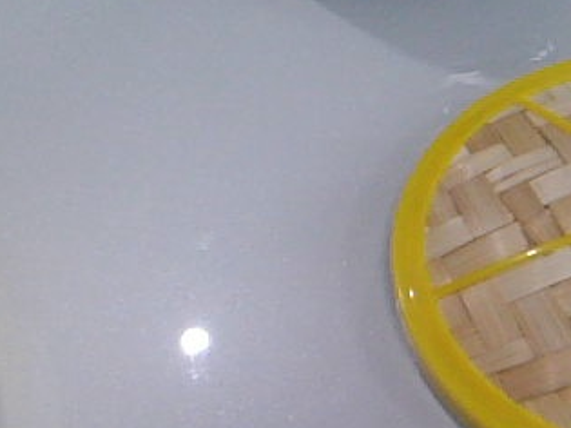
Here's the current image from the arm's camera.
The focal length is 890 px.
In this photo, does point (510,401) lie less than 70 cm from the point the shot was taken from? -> Yes.
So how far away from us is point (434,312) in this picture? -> About 35.9 cm.
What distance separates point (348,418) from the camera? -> About 36.1 cm.
